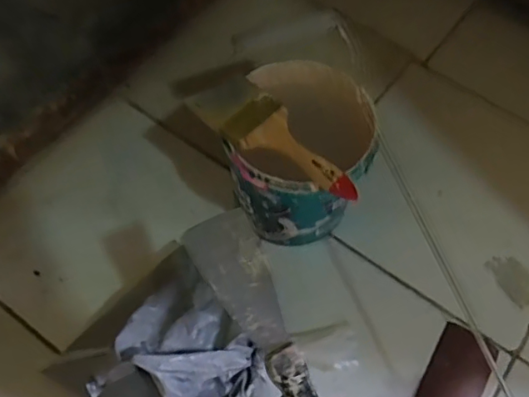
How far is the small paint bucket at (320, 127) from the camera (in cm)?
64.7
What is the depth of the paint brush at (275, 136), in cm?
55.8
